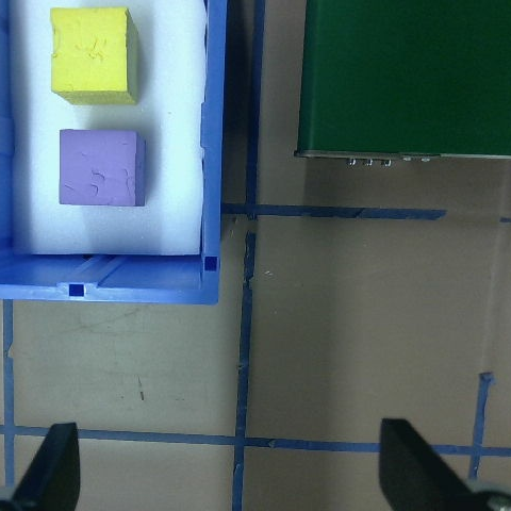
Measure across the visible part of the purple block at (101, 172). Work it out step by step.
Actual size ≈ 5.8 cm
Opposite edges: (101, 204), (102, 130)
Size in pixels = sqrt((102 - 101)^2 + (204 - 130)^2) = 74 px
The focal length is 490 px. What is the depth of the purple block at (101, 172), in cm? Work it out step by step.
Distance = focal length * actual size / size in pixels = 490 * 5.8 / 74 = 38.4 cm
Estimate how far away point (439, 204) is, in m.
0.47
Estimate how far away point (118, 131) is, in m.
0.38
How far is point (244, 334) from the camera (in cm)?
49.4
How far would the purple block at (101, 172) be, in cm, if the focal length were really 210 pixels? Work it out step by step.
Distance = focal length * actual size / size in pixels = 210 * 5.8 / 74 = 16.5 cm
